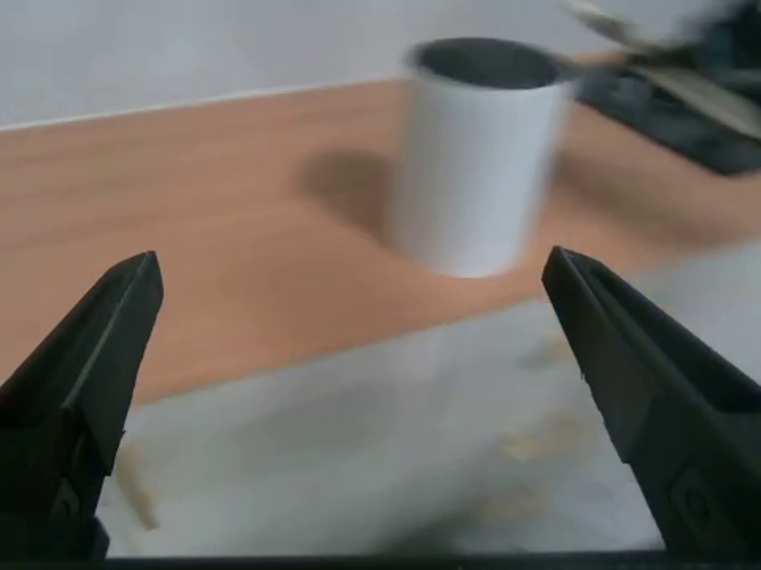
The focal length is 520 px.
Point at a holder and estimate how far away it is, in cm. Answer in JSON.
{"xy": [471, 150], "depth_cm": 44.5}
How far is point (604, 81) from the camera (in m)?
0.96
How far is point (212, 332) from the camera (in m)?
0.47
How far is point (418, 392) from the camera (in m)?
0.61
